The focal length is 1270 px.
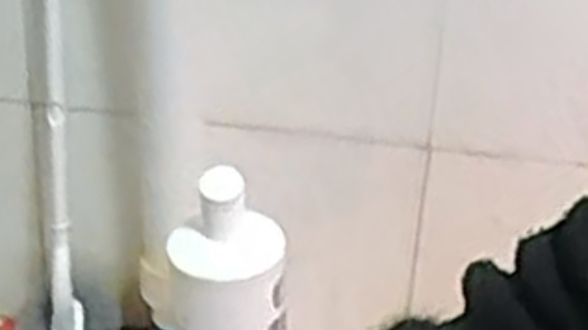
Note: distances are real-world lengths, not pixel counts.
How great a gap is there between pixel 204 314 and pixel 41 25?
0.926ft

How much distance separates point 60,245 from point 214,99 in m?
0.17

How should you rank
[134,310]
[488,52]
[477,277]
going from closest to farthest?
[477,277] < [488,52] < [134,310]

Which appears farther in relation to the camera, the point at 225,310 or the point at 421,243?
the point at 421,243

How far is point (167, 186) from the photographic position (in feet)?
3.05

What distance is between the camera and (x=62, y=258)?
986 millimetres

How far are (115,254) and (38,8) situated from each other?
21.5 cm

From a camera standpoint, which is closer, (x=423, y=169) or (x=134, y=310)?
(x=423, y=169)

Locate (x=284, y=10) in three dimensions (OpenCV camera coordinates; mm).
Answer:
(-7, -111, 902)

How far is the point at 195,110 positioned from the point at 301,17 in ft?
0.34

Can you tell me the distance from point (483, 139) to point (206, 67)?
0.692 ft

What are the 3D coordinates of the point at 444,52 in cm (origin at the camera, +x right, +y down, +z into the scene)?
(10.9, -8.1, 91.9)

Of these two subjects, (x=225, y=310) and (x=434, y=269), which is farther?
(x=434, y=269)

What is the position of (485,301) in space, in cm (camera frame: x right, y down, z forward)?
(4.8, 3.4, 32.4)

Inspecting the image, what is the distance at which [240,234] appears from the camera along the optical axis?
798mm

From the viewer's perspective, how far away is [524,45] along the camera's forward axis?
0.91m

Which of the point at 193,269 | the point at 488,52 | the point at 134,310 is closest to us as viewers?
the point at 193,269

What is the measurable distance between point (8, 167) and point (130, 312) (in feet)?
0.52

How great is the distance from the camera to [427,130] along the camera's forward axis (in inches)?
37.04

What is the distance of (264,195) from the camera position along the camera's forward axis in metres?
0.94

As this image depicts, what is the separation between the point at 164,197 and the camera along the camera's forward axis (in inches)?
36.71

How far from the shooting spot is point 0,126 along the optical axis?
39.15 inches

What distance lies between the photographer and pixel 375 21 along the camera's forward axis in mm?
908
